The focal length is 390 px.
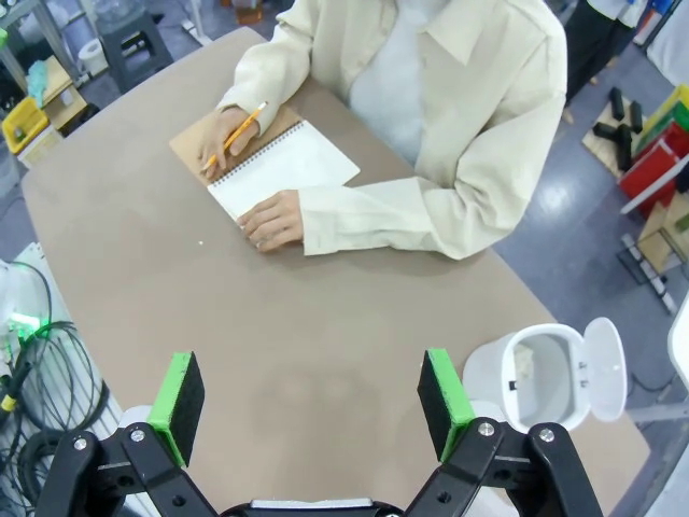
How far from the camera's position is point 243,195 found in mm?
598

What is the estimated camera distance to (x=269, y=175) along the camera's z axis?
24.10 inches

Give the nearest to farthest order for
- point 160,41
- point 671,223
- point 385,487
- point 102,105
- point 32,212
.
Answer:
point 385,487 → point 32,212 → point 671,223 → point 160,41 → point 102,105

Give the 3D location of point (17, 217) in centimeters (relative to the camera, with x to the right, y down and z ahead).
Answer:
(-170.3, -26.0, 150.5)

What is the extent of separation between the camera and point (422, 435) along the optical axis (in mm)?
497

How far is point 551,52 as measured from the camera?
1.286 feet

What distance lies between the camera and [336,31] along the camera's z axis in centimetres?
59.8

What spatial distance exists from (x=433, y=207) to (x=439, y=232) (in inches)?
1.42

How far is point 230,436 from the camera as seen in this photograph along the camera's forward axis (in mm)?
482

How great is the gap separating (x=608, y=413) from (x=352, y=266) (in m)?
0.396

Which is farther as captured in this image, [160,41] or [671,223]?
[160,41]

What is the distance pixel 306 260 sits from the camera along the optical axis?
570 millimetres

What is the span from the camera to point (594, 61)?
53.22 inches

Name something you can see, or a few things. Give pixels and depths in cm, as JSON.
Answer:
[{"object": "white bin", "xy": [545, 376], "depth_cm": 48.8}, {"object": "spiral notebook", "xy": [283, 165], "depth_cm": 61.9}]

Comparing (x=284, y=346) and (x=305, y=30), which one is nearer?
(x=284, y=346)

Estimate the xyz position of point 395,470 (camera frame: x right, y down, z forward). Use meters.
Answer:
(0.068, 0.276, 0.480)

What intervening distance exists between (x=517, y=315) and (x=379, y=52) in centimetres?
46.8

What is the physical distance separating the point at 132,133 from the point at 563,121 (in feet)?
6.900
